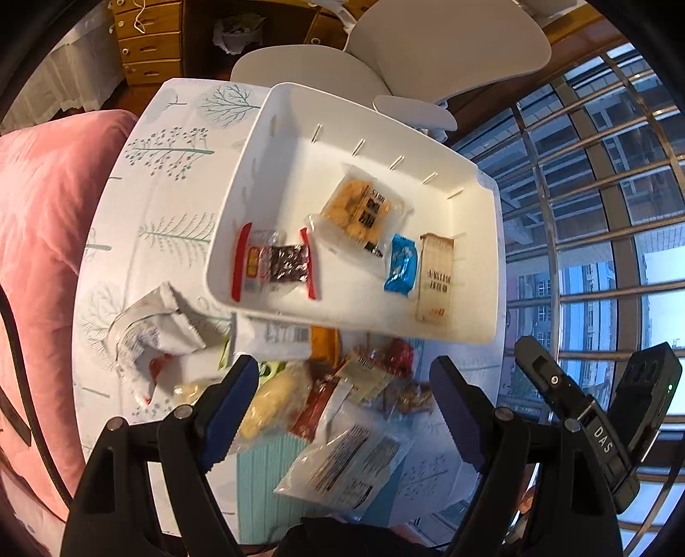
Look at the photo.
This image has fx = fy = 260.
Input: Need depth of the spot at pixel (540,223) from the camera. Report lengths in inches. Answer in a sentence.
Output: The range from the camera to the spot at pixel (540,223) is 55.9 inches.
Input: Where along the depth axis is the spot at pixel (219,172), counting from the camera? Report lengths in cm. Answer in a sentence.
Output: The spot at pixel (219,172) appears at a camera distance of 26.4 centimeters.
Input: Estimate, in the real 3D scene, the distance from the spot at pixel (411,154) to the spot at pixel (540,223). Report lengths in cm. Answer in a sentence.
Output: Measured in 3D, the distance from the spot at pixel (411,154) to the spot at pixel (540,223) is 173.8 centimeters.
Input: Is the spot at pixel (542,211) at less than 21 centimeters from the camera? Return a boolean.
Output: false
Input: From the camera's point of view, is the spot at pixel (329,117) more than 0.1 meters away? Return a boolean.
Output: true
